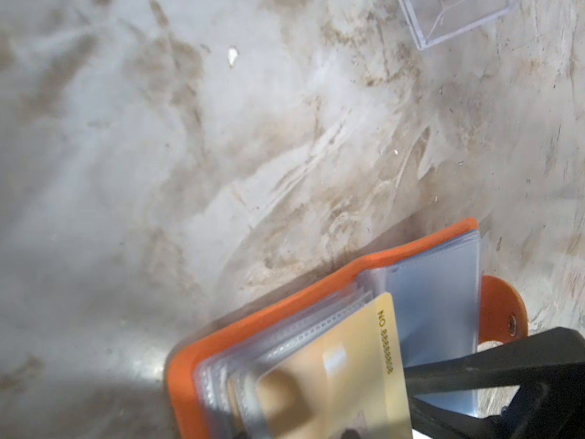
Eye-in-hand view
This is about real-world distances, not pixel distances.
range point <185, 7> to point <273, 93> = 2.8 cm
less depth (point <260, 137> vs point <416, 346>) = point <260, 137>
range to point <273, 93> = 10.0 cm
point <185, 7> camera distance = 8.2 cm
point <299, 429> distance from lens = 9.9 cm
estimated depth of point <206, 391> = 8.6 cm
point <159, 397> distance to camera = 8.2 cm
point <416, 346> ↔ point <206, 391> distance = 9.3 cm
